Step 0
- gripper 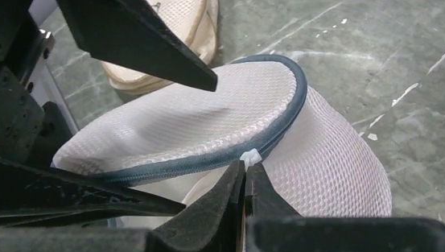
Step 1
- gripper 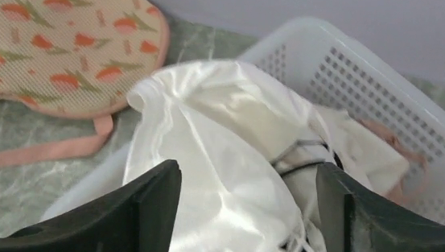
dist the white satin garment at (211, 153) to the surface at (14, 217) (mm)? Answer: Around 245 mm
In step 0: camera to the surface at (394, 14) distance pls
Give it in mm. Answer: Around 328 mm
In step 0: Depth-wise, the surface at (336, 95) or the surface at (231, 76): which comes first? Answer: The surface at (231, 76)
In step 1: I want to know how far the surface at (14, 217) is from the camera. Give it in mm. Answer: Around 380 mm
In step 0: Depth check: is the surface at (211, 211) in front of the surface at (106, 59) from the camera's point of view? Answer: Yep
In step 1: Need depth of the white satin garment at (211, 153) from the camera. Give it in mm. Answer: Around 266 mm
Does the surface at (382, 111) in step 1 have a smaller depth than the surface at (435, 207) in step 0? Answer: Nope
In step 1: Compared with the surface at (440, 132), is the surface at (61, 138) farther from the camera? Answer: Yep
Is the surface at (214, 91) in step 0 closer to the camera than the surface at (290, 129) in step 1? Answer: Yep
